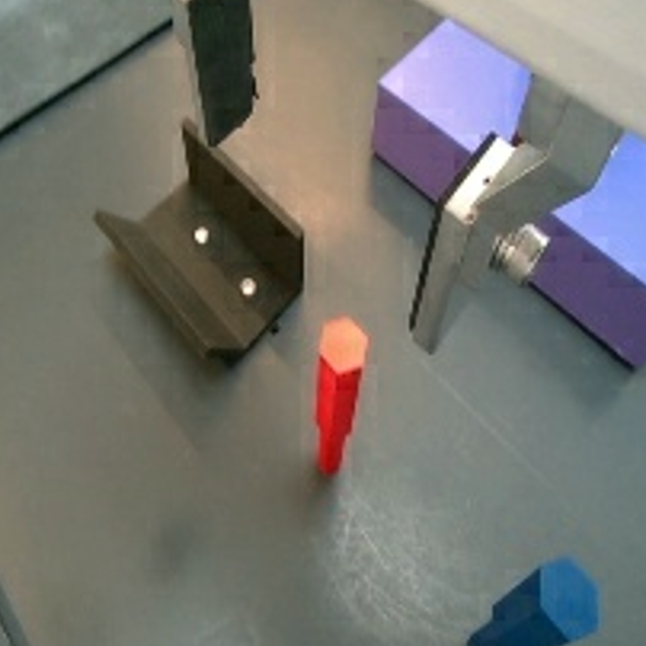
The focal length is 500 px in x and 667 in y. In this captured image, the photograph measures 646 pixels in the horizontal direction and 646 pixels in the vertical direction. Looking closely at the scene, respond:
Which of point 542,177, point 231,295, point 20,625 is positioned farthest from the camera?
point 231,295

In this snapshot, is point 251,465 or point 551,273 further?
point 551,273

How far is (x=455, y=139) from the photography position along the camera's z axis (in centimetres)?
35.8

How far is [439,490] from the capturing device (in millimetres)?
304

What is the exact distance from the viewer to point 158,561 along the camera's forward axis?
0.276m

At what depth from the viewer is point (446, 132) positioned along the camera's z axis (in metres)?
0.360

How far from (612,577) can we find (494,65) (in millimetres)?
281

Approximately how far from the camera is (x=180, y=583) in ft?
0.894

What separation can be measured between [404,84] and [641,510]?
264mm

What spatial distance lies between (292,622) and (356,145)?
287 mm

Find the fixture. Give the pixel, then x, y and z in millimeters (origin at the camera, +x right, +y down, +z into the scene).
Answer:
(215, 257), at (-79, -36, 362)

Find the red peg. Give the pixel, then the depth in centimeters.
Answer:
[337, 404], 23.8 centimeters

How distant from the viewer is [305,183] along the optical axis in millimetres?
406

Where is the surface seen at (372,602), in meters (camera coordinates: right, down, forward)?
(0.027, 0.115, 0.275)

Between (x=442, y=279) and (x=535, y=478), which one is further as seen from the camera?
(x=535, y=478)

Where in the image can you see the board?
(442,103)

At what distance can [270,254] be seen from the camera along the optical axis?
35.2 centimetres

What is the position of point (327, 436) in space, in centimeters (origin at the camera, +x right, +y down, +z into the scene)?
(0.2, 4.5, 26.4)

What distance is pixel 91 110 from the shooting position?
431mm

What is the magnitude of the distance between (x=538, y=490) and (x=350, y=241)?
18.0 centimetres
